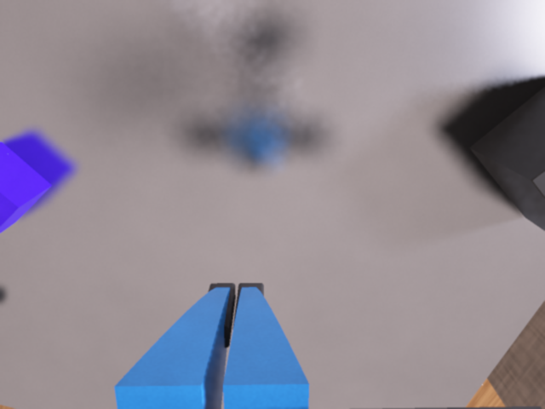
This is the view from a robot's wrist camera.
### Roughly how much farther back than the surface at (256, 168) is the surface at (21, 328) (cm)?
3.4

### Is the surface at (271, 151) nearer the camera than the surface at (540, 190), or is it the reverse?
surface at (540, 190)

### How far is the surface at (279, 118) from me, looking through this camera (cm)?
20.1

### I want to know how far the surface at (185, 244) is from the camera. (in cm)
22.5

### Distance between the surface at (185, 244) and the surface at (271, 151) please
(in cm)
6.9

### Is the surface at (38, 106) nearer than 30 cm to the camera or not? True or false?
true

